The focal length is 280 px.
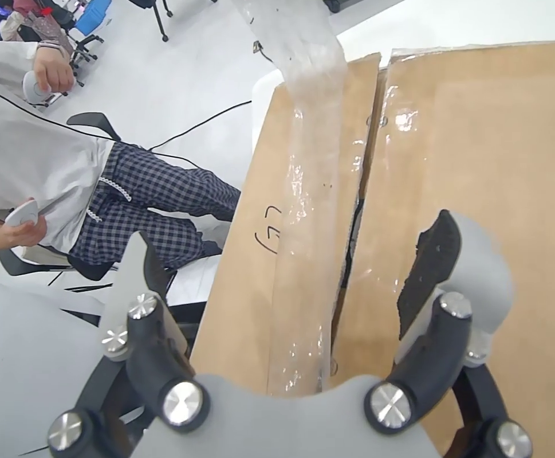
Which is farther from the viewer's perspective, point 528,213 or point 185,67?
point 185,67

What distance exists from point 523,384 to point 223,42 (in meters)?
2.321

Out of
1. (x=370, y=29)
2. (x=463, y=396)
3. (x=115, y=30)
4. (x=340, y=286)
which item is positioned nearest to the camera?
(x=463, y=396)

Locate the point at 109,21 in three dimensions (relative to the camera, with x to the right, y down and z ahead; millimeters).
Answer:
(-2287, -2781, 3515)

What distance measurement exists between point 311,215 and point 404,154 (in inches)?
3.08

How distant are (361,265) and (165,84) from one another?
94.40 inches

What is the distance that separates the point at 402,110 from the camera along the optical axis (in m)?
0.186

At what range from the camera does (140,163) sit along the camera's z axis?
32.47 inches

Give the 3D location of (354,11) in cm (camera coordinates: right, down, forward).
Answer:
(41.0, -119.1, 137.5)

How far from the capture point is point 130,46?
9.054 ft

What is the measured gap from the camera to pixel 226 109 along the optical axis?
1585mm

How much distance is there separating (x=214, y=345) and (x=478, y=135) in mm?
233

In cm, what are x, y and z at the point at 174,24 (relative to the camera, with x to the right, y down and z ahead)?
(-96.3, -186.7, 241.2)

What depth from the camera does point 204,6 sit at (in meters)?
2.249

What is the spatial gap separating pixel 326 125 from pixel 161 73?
8.090 ft

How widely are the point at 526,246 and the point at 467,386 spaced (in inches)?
3.87

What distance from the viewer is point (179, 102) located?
6.138ft

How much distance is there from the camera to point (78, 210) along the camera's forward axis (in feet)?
2.551

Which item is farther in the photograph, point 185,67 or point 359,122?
point 185,67

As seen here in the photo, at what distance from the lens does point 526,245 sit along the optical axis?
0.125m

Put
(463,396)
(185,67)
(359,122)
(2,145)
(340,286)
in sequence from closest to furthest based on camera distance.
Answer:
(463,396)
(340,286)
(359,122)
(2,145)
(185,67)

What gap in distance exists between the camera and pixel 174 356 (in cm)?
7.4

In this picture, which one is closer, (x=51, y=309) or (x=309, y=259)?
(x=309, y=259)
